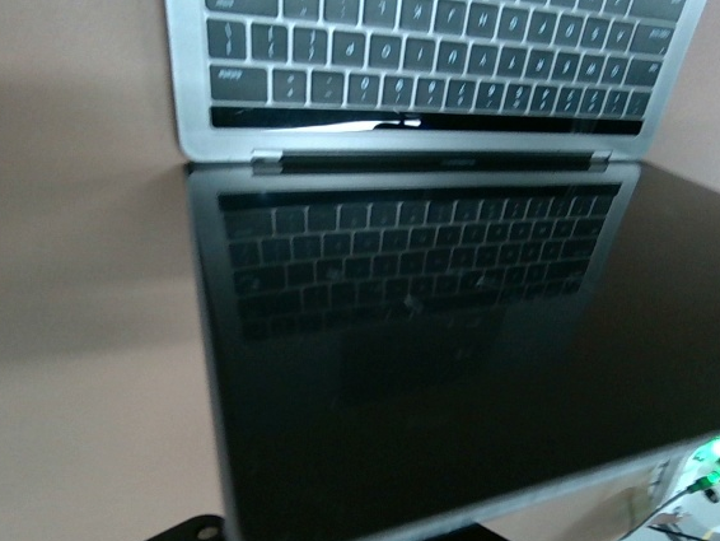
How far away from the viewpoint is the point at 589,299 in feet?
0.537

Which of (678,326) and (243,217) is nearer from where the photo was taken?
(678,326)

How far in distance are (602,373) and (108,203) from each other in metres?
0.227

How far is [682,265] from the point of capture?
18.9 centimetres

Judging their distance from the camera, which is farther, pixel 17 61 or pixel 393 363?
pixel 17 61

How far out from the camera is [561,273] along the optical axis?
0.586ft

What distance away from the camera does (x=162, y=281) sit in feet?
0.894

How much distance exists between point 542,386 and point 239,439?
76 mm

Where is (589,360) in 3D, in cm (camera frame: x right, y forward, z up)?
(6.4, 13.5, -2.5)

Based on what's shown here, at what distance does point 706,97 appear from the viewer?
338 millimetres

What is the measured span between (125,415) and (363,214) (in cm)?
21.2

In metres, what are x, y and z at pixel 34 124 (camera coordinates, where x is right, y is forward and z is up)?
(-0.140, 0.216, 0.063)

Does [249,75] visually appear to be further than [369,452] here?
Yes

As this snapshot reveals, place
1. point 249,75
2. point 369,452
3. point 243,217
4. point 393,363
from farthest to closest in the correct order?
point 249,75 → point 243,217 → point 393,363 → point 369,452

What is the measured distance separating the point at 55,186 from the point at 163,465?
20.7cm

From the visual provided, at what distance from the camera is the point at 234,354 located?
129mm

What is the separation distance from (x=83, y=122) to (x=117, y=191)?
3.4 cm

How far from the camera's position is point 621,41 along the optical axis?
28.7cm

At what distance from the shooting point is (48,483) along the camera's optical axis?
0.316m

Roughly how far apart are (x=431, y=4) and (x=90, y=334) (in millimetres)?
248

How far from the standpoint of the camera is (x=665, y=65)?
1.002 feet

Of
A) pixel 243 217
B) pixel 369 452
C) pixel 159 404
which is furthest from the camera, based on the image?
pixel 159 404

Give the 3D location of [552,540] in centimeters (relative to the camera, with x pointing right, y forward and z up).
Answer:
(25.8, 63.7, -36.1)
